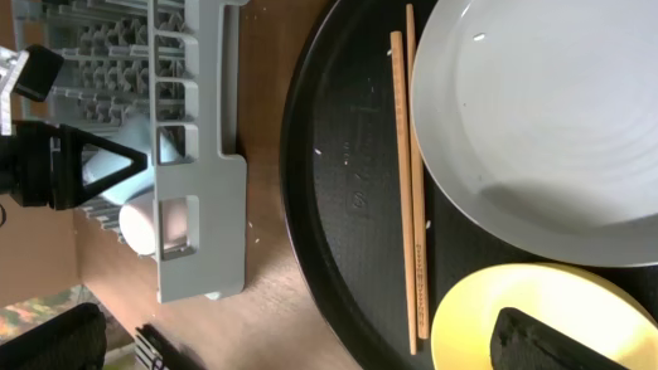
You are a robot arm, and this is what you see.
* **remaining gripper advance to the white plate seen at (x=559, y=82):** 0.157 m.
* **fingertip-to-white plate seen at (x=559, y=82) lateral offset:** Right by 0.145 m.
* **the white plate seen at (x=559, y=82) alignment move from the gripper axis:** Right by 0.145 m / up by 0.026 m.
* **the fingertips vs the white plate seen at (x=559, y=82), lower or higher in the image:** Lower.
